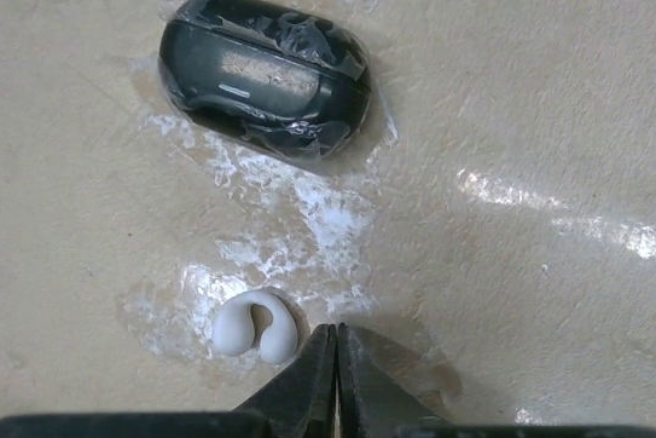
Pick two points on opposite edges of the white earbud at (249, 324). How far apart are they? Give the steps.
True size ≈ 2.8 cm
Edges: (215, 318), (296, 332)
Size in the image = √((296 - 215)² + (332 - 318)²) = 82 px
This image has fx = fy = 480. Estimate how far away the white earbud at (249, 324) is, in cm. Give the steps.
Depth = focal length · true size / size in the image = 480 · 2.8 / 82 = 16.4 cm
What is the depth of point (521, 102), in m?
0.134
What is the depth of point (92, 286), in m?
0.179
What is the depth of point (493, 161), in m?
0.137
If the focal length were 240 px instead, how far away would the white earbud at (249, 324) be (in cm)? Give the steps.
Depth = focal length · true size / size in the image = 240 · 2.8 / 82 = 8.2 cm
